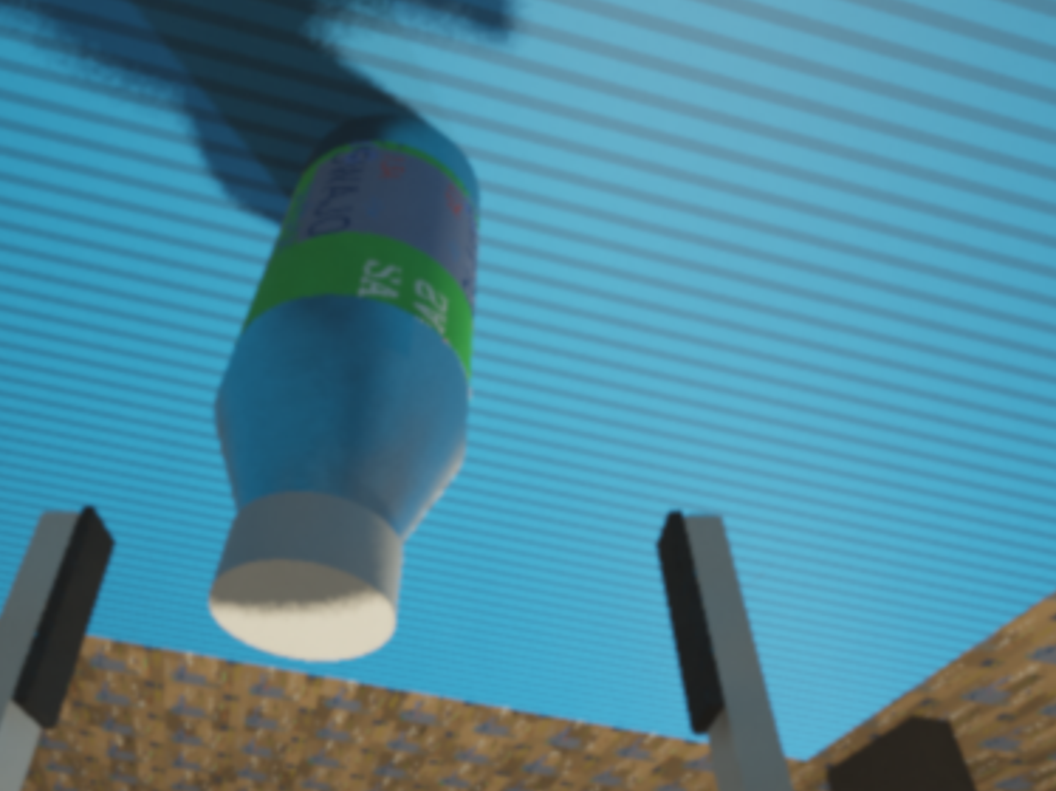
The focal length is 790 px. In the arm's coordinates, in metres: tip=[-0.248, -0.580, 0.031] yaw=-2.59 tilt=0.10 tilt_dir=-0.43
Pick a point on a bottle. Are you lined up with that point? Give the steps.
Bottle: at (348, 388)
Where the gripper would land: (441, 126)
Offset right in the picture ≈ -0.009 m
Offset up in the picture ≈ -0.001 m
Picture right, in the arm's axes = (cos(yaw), sin(yaw)) = (cos(-2.59), sin(-2.59)) = (-0.852, -0.524)
Picture up, in the arm's axes = (-sin(yaw), cos(yaw)) = (0.524, -0.852)
Move = offset right · picture right + offset up · picture up = -0.009 · (-0.852, -0.524) + (-0.001) · (0.524, -0.852) = (0.007, 0.006) m
New position = tip + move = (-0.248, -0.580) + (0.007, 0.006) = (-0.241, -0.574) m
Length of the move = √(0.007² + 0.006²) = 0.009 m
Lined up (within 0.02 m)? 0.009 < 0.02, so yes
